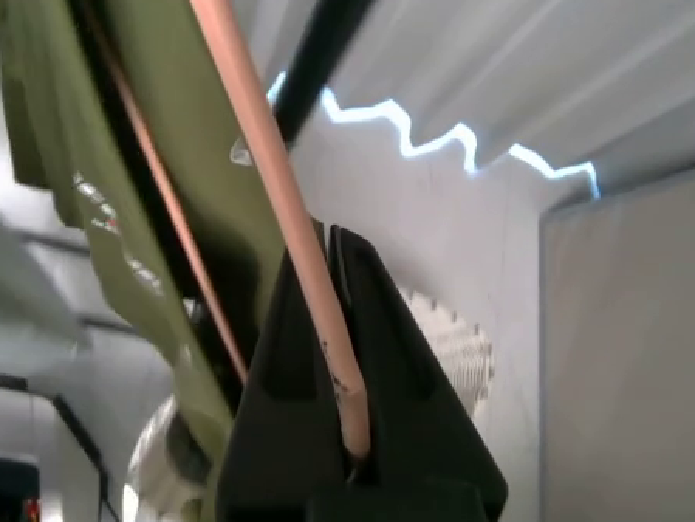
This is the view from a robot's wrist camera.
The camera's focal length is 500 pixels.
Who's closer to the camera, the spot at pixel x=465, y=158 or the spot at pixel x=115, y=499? Pretty sure it's the spot at pixel x=115, y=499.
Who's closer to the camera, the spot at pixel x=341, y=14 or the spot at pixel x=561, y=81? Pretty sure it's the spot at pixel x=341, y=14.
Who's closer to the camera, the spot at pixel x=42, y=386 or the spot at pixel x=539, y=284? Pretty sure it's the spot at pixel x=42, y=386.
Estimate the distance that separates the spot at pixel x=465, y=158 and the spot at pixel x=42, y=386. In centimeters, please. Roughly 117.1 centimeters.
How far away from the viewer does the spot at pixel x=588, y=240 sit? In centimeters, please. Somewhere near 132.0 centimeters.
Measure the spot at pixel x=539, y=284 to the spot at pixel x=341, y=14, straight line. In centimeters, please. I'd say 132.9 centimeters.
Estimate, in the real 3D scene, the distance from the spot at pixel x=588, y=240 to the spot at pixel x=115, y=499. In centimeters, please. Estimated: 124.1 centimeters.
